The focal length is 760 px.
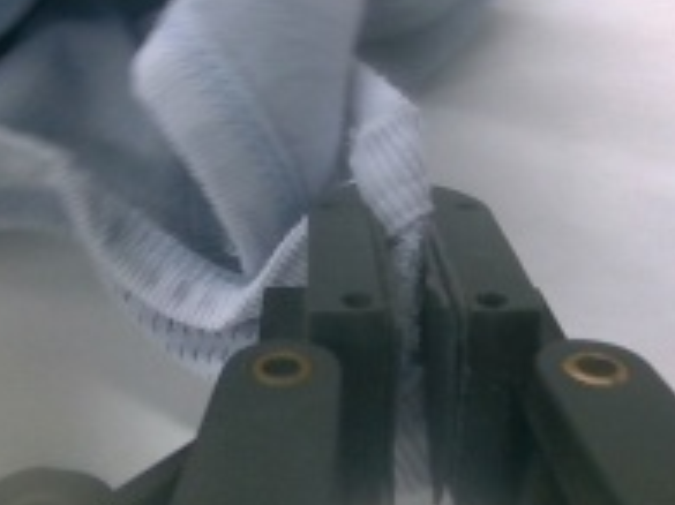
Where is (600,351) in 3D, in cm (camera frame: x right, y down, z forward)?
(2.5, 0.9, 7.3)

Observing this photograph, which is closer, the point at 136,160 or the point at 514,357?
the point at 514,357

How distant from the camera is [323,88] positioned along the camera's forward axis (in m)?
0.111

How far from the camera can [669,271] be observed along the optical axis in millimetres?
138

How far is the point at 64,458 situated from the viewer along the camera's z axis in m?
0.152

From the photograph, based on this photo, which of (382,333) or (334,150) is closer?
(382,333)

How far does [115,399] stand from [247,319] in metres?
0.059

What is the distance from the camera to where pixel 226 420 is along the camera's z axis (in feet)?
0.207

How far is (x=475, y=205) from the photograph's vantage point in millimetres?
103

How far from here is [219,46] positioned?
97 millimetres

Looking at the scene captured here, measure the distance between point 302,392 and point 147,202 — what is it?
77 millimetres

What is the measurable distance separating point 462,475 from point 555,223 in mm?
82

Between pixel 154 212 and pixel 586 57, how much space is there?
4.14 inches

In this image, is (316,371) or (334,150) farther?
(334,150)

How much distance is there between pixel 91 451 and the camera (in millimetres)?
151

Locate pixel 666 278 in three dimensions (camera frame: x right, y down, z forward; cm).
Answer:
(5.9, 0.5, 13.8)

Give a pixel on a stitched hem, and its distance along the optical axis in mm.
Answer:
(354, 174), 117 mm

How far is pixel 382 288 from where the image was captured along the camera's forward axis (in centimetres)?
8.2
